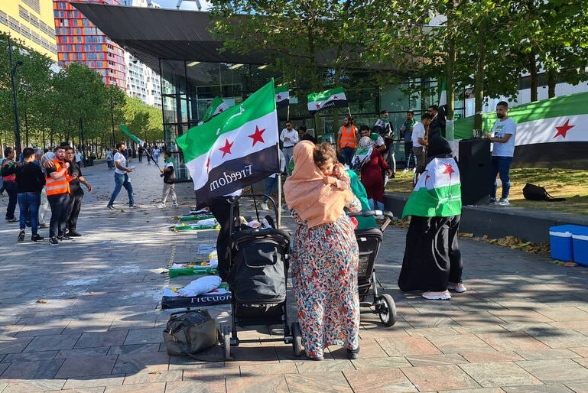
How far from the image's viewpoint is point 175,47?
26.4m

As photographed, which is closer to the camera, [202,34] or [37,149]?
[37,149]

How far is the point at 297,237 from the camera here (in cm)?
478

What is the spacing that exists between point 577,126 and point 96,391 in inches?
450

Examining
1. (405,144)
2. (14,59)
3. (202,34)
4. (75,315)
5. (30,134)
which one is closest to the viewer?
(75,315)

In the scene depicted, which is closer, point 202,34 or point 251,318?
point 251,318

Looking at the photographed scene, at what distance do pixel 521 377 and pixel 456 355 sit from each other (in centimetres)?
57

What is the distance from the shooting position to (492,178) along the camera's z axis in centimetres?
1126

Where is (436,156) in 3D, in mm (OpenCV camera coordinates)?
(1508, -426, 6328)

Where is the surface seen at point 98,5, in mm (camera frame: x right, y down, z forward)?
(-8036, -7836, 23540)

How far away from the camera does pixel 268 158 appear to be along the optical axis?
5.32 m

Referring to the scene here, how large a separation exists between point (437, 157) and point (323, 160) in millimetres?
2099

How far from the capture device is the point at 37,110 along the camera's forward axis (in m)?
54.5

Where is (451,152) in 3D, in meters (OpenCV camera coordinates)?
(1.67, -0.47, 6.34)

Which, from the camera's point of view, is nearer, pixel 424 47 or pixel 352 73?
pixel 424 47

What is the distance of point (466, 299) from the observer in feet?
21.3

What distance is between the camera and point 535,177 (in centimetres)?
1536

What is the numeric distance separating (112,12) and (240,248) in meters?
22.2

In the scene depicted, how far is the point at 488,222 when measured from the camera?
10.3 m

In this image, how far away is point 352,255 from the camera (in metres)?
4.70

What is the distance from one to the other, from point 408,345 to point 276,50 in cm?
1746

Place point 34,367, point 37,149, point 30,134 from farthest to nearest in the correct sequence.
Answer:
point 30,134, point 37,149, point 34,367

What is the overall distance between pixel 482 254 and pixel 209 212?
7.35 m
